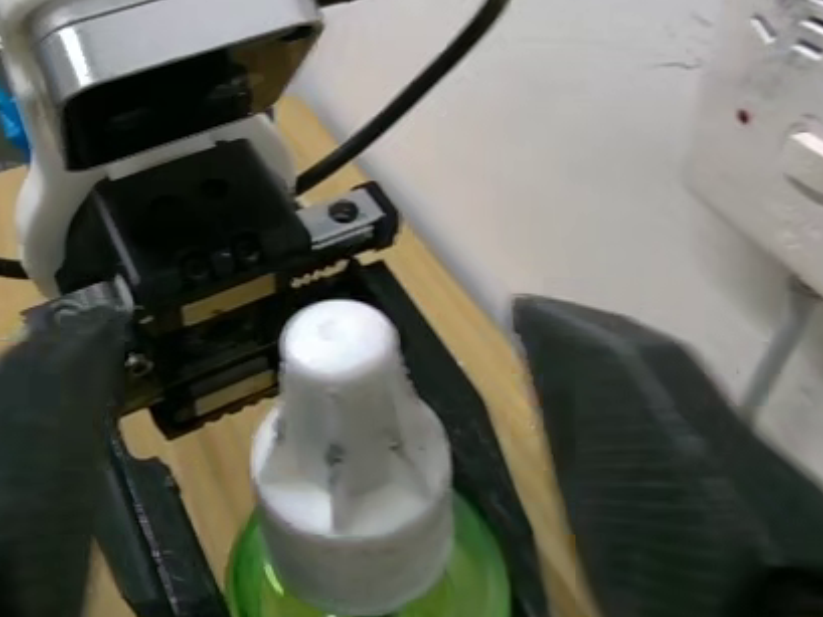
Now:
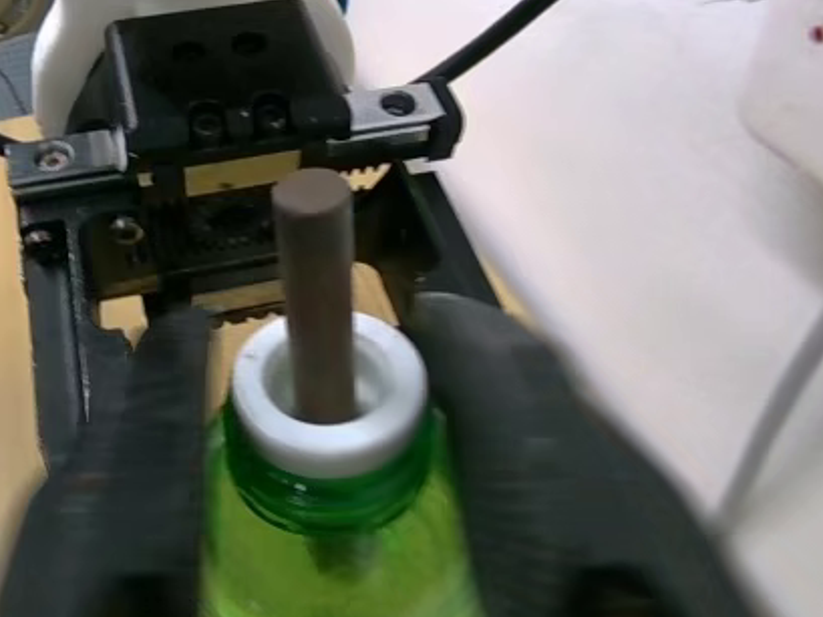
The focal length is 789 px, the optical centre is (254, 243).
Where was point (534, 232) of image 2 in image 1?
[505, 264]
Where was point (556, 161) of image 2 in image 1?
[521, 201]
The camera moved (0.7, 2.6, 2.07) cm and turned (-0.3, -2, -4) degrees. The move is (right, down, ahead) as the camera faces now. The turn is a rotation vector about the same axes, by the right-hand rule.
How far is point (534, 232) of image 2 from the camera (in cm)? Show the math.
Match in image 1: (505, 264)
Lens distortion: small
Without the rotation = (505, 264) rotated by (0.3, 2, 4) degrees = (534, 279)
Parallax in y = 279 - 232 = 47 px
Pixels from centre = 279 - 243 = 36 px
Depth = (focal length * move down - pixels from centre * move ahead) / parallax = (789 * 2.6 - 36 * 2.07) / 47 = (2051.4 - 74.52) / 47 = 1976.88 / 47 = 42.1 cm
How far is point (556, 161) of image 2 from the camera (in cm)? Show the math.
Match in image 1: (521, 201)
Lens distortion: small
Without the rotation = (521, 201) rotated by (0.3, 2, 4) degrees = (555, 216)
Parallax in y = 216 - 161 = 55 px
Pixels from centre = 216 - 243 = -27 px
Depth = (focal length * move down - pixels from centre * move ahead) / parallax = (789 * 2.6 - (-27) * 2.07) / 55 = (2051.4 - (-55.89)) / 55 = 2107.29 / 55 = 38.3 cm
